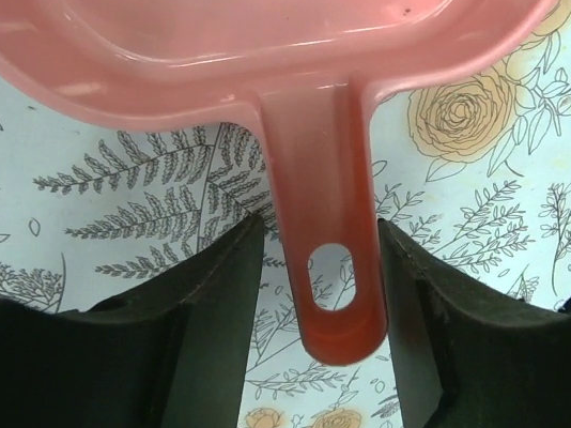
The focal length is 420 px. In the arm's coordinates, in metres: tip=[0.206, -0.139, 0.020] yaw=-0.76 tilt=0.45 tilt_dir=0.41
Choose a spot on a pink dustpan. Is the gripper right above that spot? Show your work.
Pink dustpan: at (278, 27)
Going straight down, the gripper lands at: (319, 228)
Offset right in the picture ≈ -0.011 m
Offset up in the picture ≈ 0.068 m
Picture right, in the arm's axes = (cos(yaw), sin(yaw)) = (cos(-0.76), sin(-0.76)) = (0.725, -0.689)
Picture up, in the arm's axes = (-sin(yaw), cos(yaw)) = (0.689, 0.725)
Move = offset right × picture right + offset up × picture up = -0.011 × (0.725, -0.689) + 0.068 × (0.689, 0.725) = (0.039, 0.057) m
Target = tip + move = (0.206, -0.139) + (0.039, 0.057) = (0.245, -0.082) m
Length of the move = √(0.039² + 0.057²) = 0.069 m
Lined up (within 0.02 m)? 0.069 ≥ 0.02, so no
